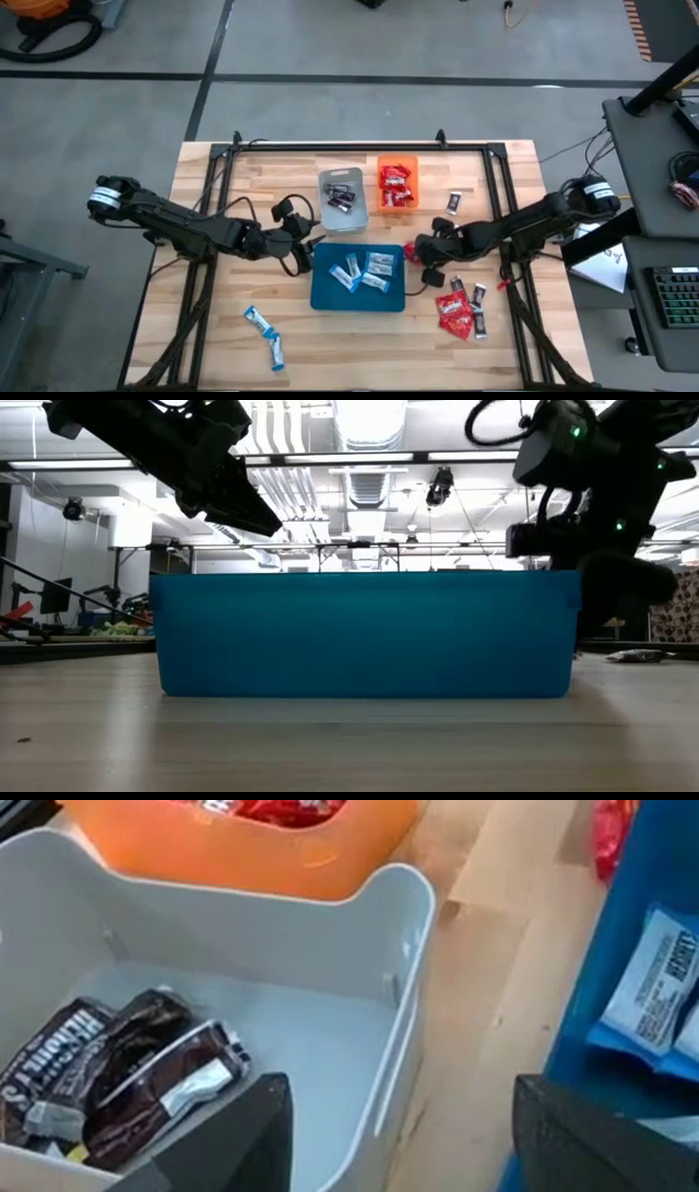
The grey tray near 319,1053, left of the hand or right of it? Reply in plain English.
left
Still short of the grey tray near 319,1053 after the jaws advance 24 cm straight ahead? Answer yes or no.
No.
